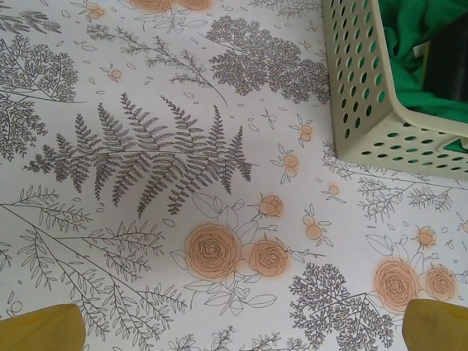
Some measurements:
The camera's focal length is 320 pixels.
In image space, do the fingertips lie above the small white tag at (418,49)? no
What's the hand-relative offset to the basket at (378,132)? right by 9.6 cm, then up by 1.6 cm, then forward by 15.2 cm
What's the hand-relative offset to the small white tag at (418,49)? right by 14.5 cm, then up by 6.8 cm, then forward by 21.7 cm
